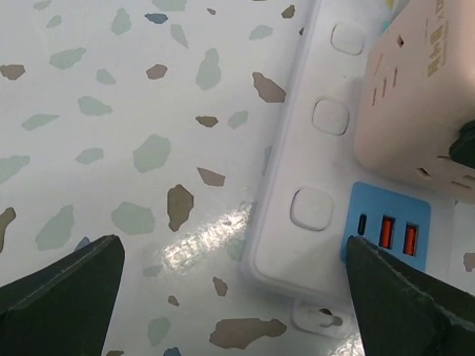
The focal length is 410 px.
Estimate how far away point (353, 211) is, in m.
0.16
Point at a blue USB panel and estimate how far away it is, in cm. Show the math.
Location: (386, 232)
Opposite edges: (347, 221), (428, 231)
Size in pixels = √((428 - 347)² + (231 - 221)²) = 82 px
Actual size ≈ 3.3 cm
Depth = focal length × actual size / size in pixels = 410 × 3.3 / 82 = 16.5 cm
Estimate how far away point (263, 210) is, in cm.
15.4
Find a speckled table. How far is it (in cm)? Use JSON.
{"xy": [70, 80], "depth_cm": 19.1}
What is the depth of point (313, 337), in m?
0.17
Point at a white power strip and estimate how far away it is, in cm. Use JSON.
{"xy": [333, 132], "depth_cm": 16.8}
